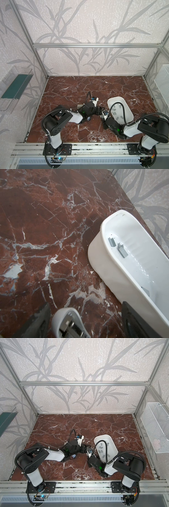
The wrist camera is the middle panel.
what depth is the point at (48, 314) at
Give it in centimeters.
9.3 cm.
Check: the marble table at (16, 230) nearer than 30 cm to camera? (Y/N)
Y.
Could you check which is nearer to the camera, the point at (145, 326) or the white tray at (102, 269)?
The point at (145, 326).
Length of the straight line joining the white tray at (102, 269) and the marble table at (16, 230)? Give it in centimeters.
14.4 cm.
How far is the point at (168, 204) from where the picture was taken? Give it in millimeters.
454 mm.
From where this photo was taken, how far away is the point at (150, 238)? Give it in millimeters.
229 mm.
